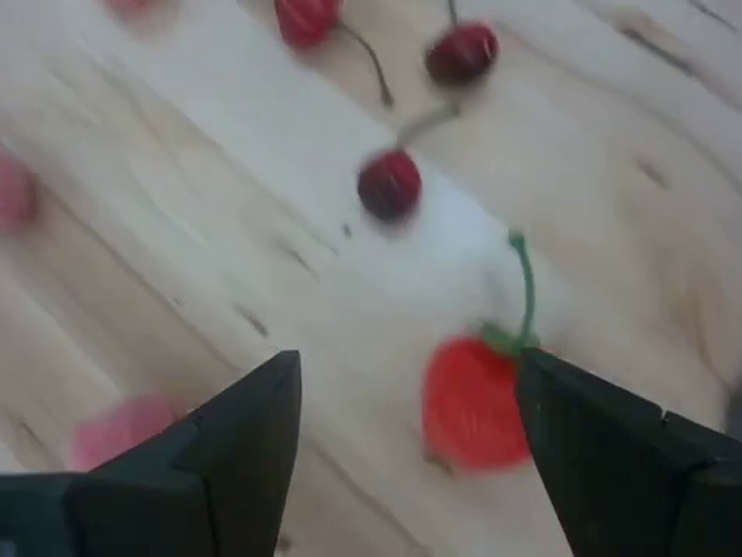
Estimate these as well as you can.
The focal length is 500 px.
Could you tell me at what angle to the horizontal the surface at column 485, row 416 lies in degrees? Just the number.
14

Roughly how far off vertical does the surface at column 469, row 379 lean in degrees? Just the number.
78

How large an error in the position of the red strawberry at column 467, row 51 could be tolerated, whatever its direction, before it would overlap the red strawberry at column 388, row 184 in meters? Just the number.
0.031

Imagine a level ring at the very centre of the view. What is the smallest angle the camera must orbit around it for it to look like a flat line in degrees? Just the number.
82

